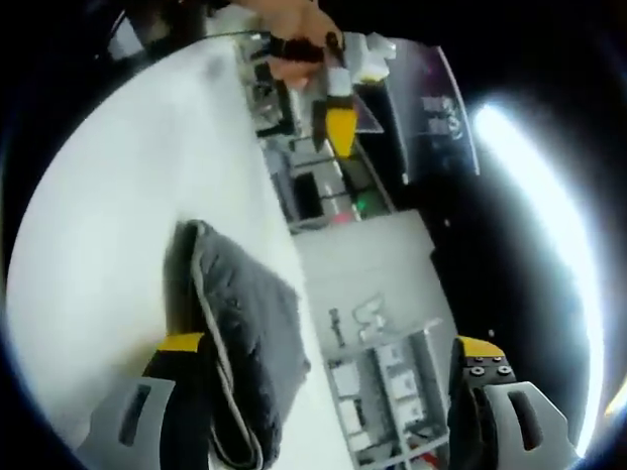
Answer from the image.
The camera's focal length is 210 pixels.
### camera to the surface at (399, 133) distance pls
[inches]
23.5 inches

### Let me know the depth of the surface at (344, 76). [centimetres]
17.4 centimetres

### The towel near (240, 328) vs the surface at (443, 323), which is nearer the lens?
The towel near (240, 328)

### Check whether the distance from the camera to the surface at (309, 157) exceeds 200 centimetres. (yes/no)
Yes

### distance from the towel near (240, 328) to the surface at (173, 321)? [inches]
1.7 inches

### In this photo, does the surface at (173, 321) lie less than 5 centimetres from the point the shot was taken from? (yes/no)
No

